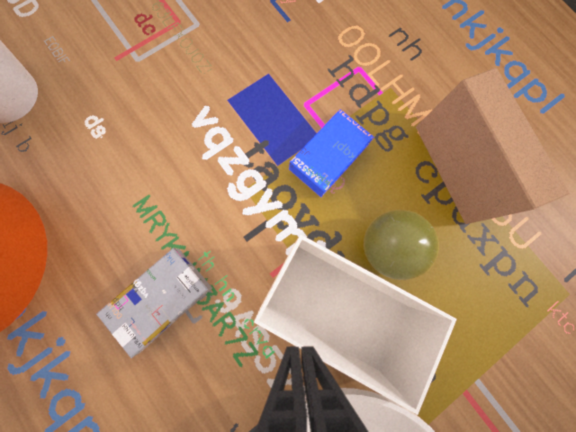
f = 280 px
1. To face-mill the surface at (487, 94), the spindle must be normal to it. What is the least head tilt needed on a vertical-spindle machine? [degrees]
0°
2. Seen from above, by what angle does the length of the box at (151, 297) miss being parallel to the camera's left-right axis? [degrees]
43°
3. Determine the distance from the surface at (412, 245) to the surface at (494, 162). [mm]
66 millimetres
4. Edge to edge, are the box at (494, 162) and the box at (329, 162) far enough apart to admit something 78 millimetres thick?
No
